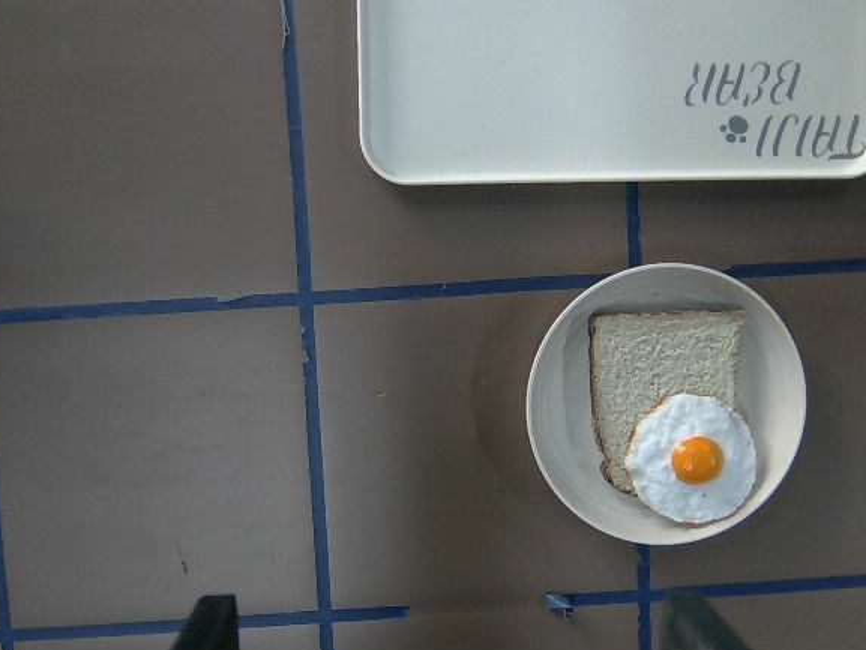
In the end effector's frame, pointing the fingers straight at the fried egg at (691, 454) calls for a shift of 19.5 cm right and 4.3 cm down.
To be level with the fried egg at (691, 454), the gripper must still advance 32.4 cm.
